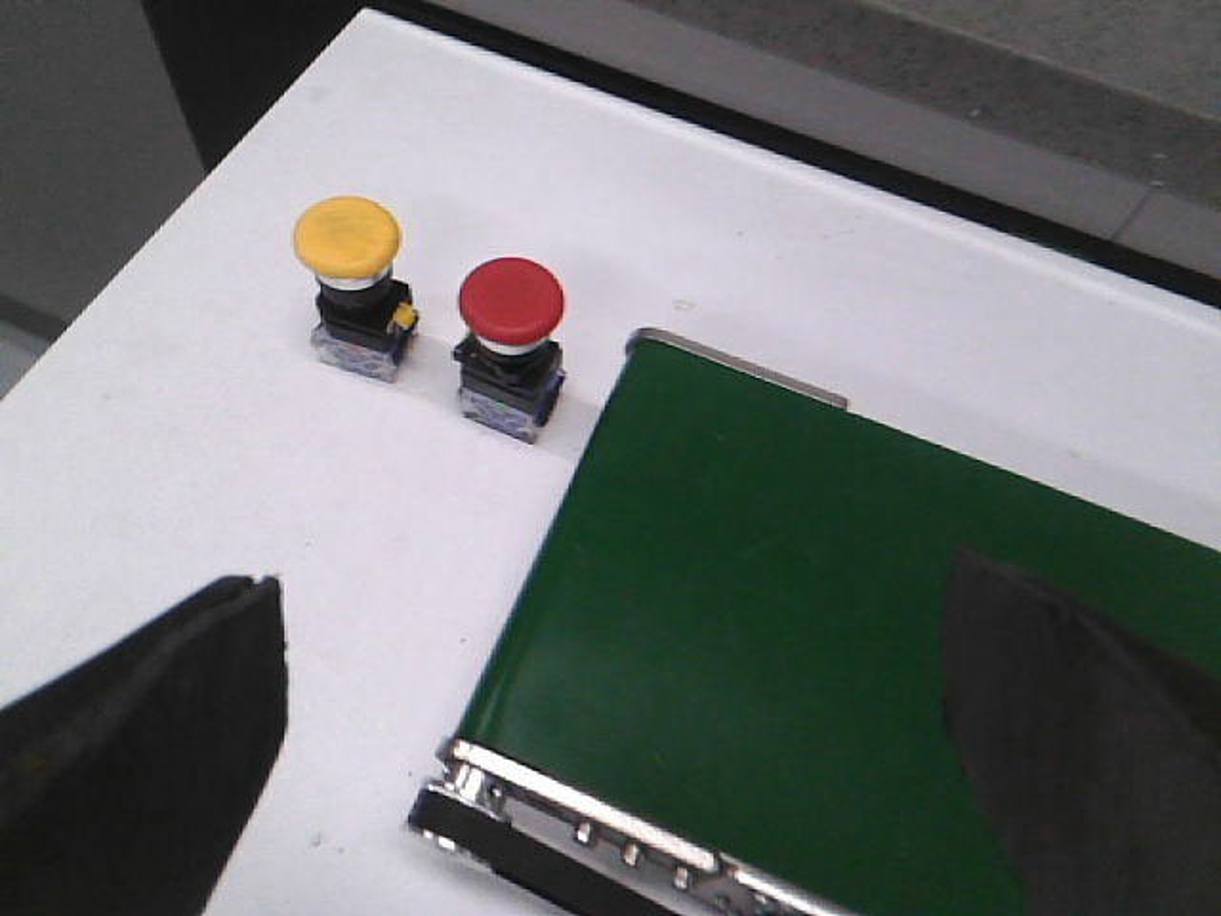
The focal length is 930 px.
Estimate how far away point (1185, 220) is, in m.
0.43
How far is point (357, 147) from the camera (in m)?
0.46
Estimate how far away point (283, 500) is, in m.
0.36
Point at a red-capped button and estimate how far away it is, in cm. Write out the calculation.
Pixel: (510, 300)
Edge pixels: (460, 301), (563, 301)
Size in the image = 563 - 460 = 103 px
Real size ≈ 3.6 cm
Distance = focal length · real size / size in the image = 930 · 3.6 / 103 = 32.5 cm
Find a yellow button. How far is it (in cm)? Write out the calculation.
Pixel: (346, 237)
Edge pixels: (294, 237), (399, 237)
Size in the image = 399 - 294 = 105 px
Real size ≈ 3.7 cm
Distance = focal length · real size / size in the image = 930 · 3.7 / 105 = 32.8 cm
